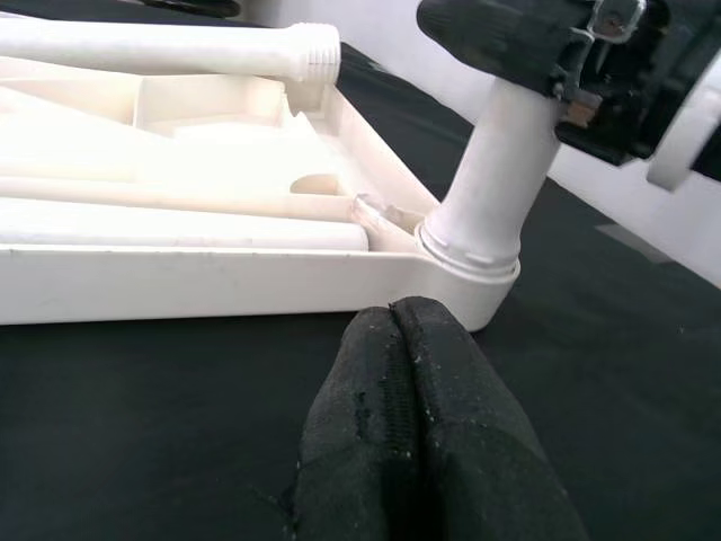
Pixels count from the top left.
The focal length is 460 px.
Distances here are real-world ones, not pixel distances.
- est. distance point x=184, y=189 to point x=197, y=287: 2.3 inches.
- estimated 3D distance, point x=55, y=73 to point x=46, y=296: 9.4 inches.
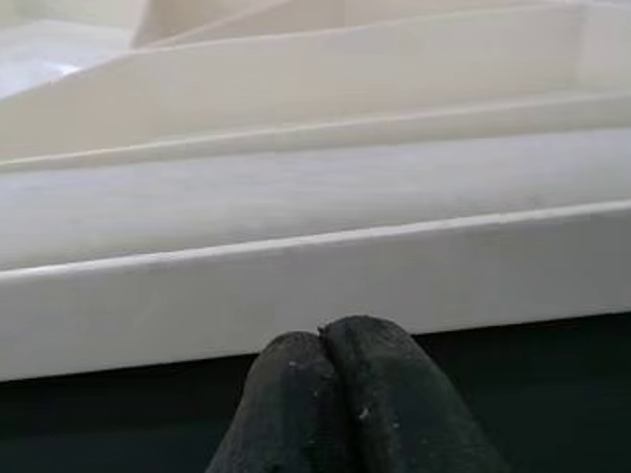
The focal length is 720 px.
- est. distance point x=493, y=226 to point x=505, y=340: 1.3 inches.
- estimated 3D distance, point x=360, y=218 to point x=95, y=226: 2.4 inches.
